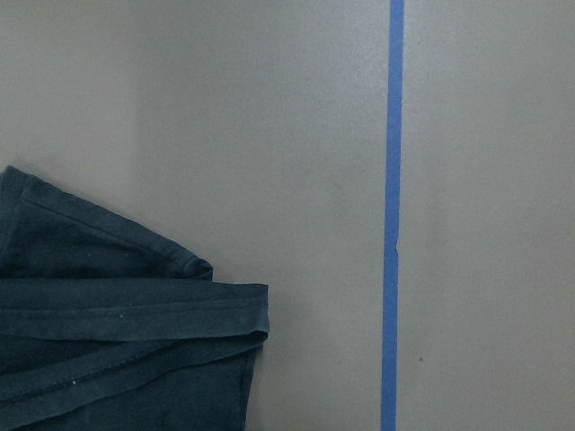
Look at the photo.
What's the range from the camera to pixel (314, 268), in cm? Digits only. 28.7
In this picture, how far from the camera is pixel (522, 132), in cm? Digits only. 29.1
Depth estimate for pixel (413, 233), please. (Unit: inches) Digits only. 11.3
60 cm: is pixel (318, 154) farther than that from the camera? No
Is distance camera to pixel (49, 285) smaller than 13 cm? No
